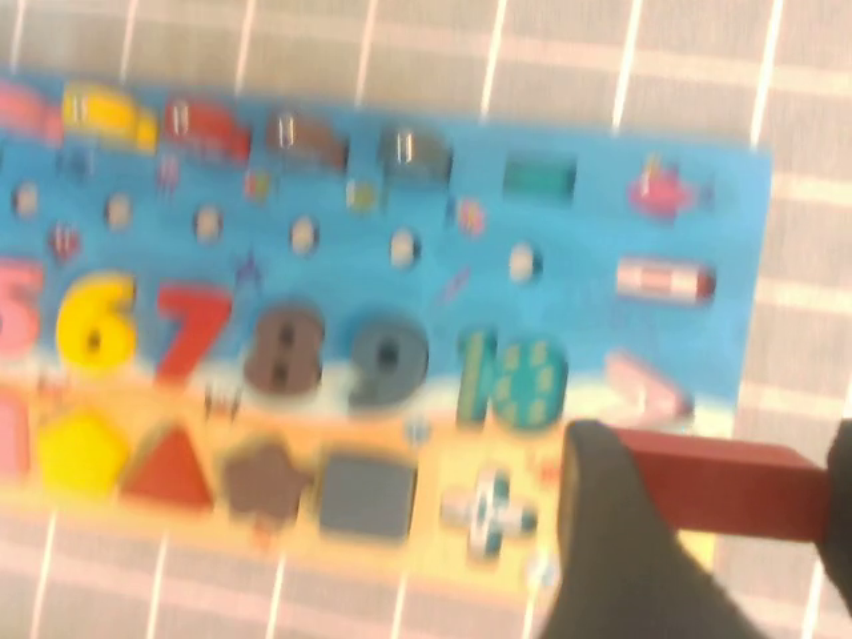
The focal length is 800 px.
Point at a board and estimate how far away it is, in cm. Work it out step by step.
Pixel: (453, 304)
Edges: (339, 571), (387, 114)
Span in the image = √((387 - 339)² + (571 - 114)²) = 460 px
Actual span ≈ 17.9 cm
Depth = focal length × actual span / span in the image = 800 × 17.9 / 460 = 31.1 cm
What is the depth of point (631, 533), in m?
0.083
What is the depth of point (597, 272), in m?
0.298
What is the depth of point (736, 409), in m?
0.293
